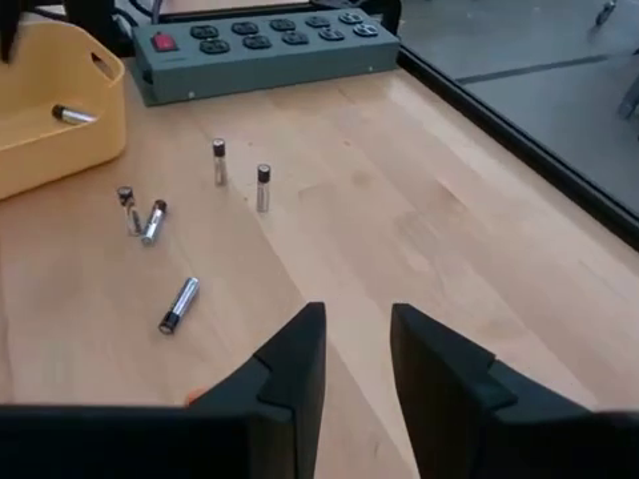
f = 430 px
Input: distance camera the surface at [157, 277]
Give it in centimetres.
Output: about 31.8 centimetres
Input: In terms of distance from the camera, does the surface at [99, 161] exceed the surface at [361, 457]?
Output: yep
Input: I'd like the distance from the camera to the surface at [562, 77]. Give it in centimetres.
Output: about 266.2 centimetres
Input: For this image, is the surface at [67, 365] less than 20 centimetres away from the camera?
Output: nope
